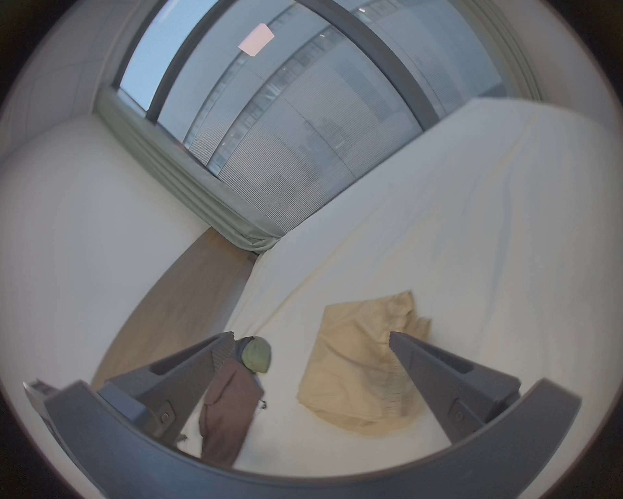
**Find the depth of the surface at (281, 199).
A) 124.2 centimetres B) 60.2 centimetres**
A)

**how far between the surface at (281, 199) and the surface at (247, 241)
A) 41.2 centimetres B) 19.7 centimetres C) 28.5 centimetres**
A)

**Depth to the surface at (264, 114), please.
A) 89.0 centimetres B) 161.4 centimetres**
A)

